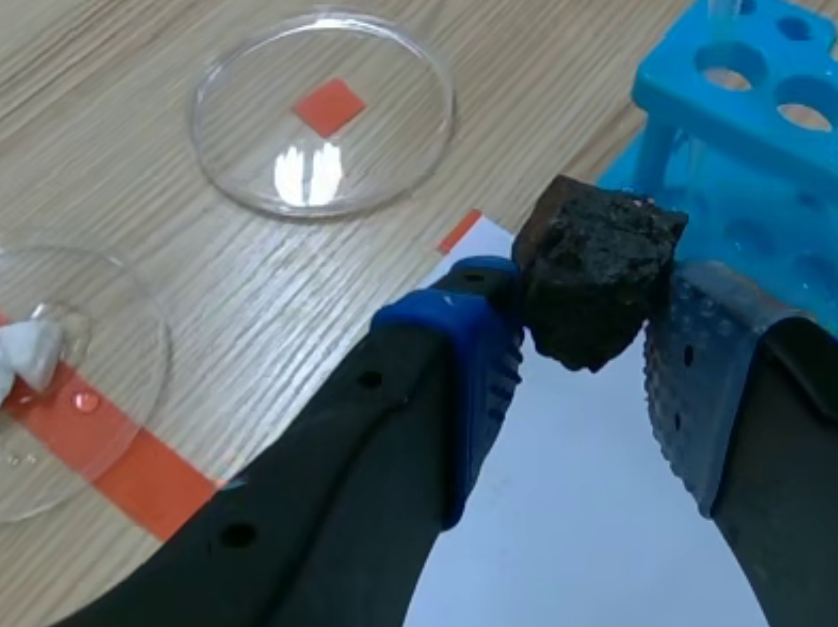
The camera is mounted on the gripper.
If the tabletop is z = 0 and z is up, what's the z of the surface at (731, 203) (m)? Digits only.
0.016
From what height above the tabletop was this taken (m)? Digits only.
0.223
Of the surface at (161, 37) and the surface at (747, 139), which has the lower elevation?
surface at (161, 37)
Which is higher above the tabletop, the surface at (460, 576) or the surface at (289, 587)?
surface at (289, 587)
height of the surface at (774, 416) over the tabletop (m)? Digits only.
0.130
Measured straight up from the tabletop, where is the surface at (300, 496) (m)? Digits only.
0.144
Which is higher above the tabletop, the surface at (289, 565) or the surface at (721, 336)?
surface at (289, 565)
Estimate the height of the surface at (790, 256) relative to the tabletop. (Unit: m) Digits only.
0.015
